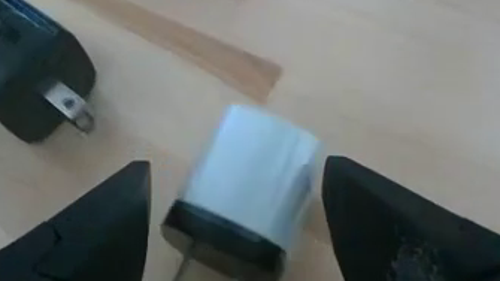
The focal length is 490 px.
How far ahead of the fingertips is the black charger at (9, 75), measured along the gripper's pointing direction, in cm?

2.9 cm

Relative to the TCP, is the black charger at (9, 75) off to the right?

no

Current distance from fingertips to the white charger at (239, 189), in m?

0.004 m

